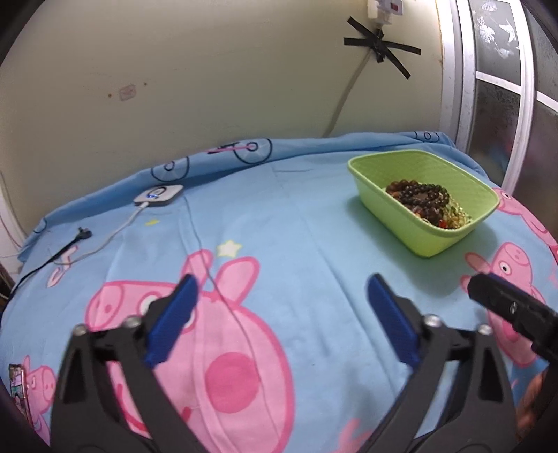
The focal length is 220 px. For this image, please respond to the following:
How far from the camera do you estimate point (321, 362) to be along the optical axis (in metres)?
0.126

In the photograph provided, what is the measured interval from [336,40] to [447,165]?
1.002 feet

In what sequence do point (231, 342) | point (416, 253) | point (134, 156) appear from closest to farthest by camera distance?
point (231, 342), point (416, 253), point (134, 156)

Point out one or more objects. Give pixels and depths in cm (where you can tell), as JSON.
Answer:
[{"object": "black plug", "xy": [81, 232]}, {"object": "white cable", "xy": [134, 215]}, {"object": "thin wire", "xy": [209, 275]}, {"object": "light green plastic basket", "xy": [439, 237], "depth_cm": 14.5}]

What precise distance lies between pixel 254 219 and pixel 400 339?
8.67 inches

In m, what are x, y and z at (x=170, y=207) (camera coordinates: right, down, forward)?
(-0.179, -0.021, 0.311)

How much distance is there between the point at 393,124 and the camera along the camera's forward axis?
1.408 ft

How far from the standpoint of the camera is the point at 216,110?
1.096 feet

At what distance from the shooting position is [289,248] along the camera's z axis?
0.723ft

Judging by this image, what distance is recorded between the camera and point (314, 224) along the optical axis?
0.248 metres

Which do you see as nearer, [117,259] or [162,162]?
[117,259]

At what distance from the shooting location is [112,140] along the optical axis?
29.5 centimetres

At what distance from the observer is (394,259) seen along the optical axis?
7.55 inches

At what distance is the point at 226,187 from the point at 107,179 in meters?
0.274

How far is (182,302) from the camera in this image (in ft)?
0.266

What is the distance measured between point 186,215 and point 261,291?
0.177 m

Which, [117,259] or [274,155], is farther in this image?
[274,155]

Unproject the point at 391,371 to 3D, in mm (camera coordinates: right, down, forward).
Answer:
(77, 107, 109)
